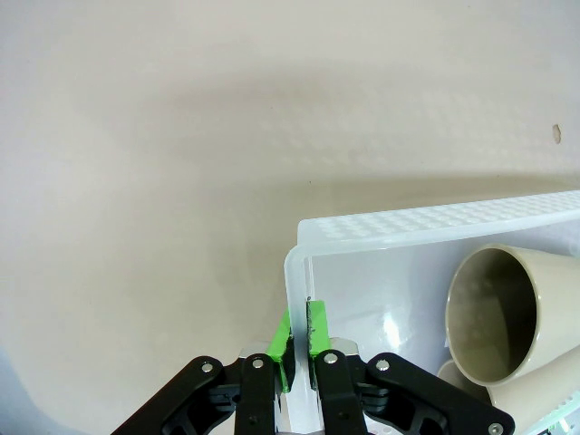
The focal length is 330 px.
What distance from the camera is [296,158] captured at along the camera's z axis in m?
0.204

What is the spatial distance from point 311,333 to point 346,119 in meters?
0.133

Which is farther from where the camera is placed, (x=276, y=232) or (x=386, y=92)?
(x=276, y=232)

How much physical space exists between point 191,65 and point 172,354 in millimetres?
228

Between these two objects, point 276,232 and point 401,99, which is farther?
point 276,232

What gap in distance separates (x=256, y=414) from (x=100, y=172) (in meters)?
0.207

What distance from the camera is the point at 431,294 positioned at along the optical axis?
0.221 metres

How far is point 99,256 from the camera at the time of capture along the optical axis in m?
0.230

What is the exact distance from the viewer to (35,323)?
0.259m

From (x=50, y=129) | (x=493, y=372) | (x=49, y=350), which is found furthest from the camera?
(x=49, y=350)

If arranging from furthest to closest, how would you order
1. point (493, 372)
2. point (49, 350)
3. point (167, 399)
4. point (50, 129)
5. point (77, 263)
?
1. point (49, 350)
2. point (77, 263)
3. point (50, 129)
4. point (493, 372)
5. point (167, 399)

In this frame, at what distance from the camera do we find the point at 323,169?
20.6 centimetres

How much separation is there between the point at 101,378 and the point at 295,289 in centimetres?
27.8

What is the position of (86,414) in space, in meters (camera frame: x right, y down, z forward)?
(-0.249, 0.236, 0.298)

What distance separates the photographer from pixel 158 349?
0.254m

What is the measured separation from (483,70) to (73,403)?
52.4cm

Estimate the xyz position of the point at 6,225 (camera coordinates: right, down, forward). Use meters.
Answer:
(-0.267, 0.003, 0.227)

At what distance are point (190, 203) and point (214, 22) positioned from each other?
122mm

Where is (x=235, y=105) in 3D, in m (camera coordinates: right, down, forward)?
(-0.034, -0.073, 0.196)

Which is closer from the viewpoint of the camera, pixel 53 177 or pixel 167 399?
pixel 167 399

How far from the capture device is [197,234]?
22.1cm

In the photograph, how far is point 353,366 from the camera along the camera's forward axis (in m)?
0.096

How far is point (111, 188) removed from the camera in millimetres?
214
